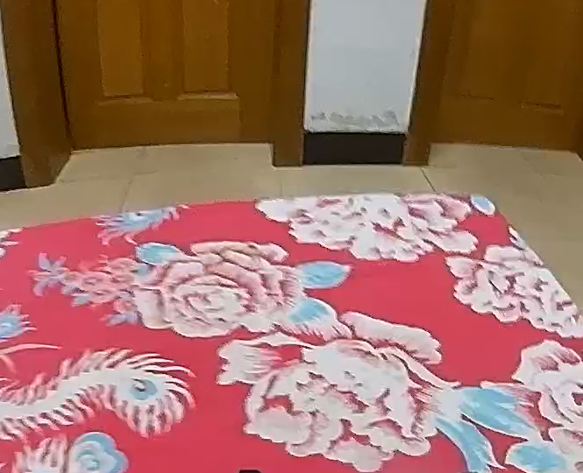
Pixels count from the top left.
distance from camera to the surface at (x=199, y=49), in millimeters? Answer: roughly 1833 mm
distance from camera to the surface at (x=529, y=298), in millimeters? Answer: roughly 367 mm
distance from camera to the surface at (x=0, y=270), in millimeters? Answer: roughly 401 mm
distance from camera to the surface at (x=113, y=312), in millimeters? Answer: roughly 353 mm
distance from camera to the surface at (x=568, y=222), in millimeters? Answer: roughly 1614 mm
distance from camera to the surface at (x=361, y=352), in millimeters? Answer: roughly 317 mm
